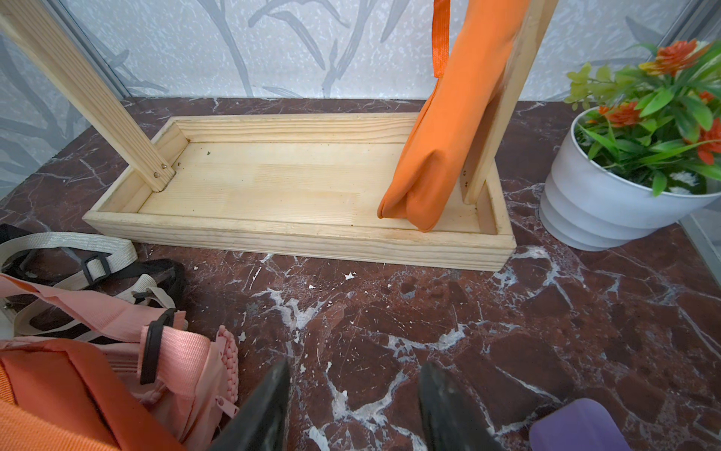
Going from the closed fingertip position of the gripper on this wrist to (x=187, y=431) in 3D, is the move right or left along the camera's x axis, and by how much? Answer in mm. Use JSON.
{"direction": "left", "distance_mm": 127}

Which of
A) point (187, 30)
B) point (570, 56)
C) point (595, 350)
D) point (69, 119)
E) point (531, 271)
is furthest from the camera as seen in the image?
point (69, 119)

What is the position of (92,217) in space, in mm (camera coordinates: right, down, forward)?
(-367, -13, 358)

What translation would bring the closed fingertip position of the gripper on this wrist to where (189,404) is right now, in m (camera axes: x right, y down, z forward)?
(-0.126, 0.077, 0.100)

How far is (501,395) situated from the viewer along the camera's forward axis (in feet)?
0.799

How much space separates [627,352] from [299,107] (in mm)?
619

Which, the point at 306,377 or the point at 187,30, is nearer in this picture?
the point at 306,377

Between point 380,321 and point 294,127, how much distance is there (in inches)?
13.54

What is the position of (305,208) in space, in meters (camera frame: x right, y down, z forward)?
(-0.073, -0.027, 0.391)

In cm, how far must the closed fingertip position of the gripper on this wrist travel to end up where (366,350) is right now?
19.7

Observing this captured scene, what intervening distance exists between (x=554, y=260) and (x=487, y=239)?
0.361 feet

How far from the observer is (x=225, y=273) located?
0.347m

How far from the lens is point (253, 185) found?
0.432 m

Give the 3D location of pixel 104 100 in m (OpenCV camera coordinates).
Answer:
(-0.345, -0.164, 0.352)

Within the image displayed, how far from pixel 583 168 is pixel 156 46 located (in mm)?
850

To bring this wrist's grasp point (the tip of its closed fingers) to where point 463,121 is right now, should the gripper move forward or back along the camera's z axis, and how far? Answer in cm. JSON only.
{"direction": "forward", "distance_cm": 5.9}

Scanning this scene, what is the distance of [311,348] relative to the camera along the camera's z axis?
11.15 inches

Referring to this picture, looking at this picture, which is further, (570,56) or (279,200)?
(570,56)

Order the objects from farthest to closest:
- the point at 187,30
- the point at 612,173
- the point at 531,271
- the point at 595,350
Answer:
the point at 187,30
the point at 531,271
the point at 595,350
the point at 612,173

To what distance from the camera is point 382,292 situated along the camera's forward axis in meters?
0.311

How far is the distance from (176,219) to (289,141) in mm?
231

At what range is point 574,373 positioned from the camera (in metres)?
0.247

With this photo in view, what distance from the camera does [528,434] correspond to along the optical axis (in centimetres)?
22.6

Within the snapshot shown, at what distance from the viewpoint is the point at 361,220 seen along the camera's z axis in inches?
14.46

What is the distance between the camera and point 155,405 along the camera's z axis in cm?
20.2

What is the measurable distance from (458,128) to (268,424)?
166mm

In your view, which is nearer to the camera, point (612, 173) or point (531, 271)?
point (612, 173)
